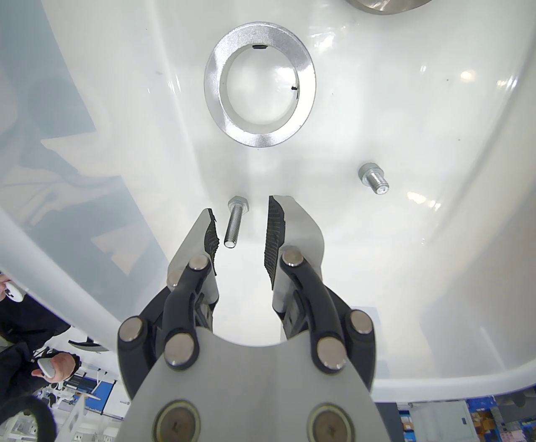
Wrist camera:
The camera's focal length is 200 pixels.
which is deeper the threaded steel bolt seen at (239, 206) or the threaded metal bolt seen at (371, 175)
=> the threaded steel bolt
